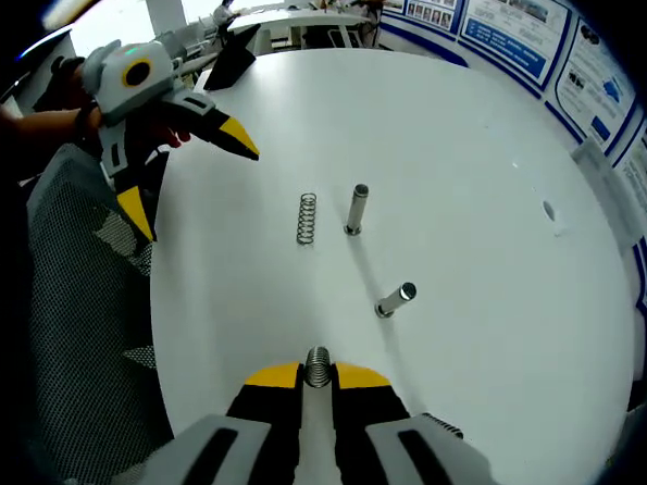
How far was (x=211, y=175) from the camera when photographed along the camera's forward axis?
25.1cm

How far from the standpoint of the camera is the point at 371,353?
16.8cm

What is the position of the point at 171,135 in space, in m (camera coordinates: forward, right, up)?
(0.194, -0.167, 0.122)

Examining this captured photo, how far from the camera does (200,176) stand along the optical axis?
0.825 feet

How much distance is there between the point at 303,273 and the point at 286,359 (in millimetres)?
75

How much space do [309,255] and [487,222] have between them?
0.221m

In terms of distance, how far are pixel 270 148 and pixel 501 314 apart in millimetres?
335

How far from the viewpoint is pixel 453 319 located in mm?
180

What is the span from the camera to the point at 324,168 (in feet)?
0.840

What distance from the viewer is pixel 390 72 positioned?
1.398ft

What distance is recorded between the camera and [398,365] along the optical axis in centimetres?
16.2

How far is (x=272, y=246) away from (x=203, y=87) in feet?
1.429

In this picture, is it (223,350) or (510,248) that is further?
(510,248)

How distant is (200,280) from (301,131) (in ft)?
0.751

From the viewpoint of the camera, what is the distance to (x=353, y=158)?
266 millimetres

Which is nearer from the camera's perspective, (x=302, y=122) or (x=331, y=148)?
(x=331, y=148)

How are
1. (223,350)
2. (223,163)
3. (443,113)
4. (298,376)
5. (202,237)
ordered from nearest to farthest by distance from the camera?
(298,376) < (223,350) < (202,237) < (223,163) < (443,113)

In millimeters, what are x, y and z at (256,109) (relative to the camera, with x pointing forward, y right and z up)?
(322, -109, 221)

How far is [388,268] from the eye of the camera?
0.202 meters

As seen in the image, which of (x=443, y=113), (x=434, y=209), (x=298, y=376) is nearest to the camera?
(x=298, y=376)

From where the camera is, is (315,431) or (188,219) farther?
(188,219)

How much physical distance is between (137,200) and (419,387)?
0.281 m

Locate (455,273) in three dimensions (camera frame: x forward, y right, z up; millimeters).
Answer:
(200, 131, -29)
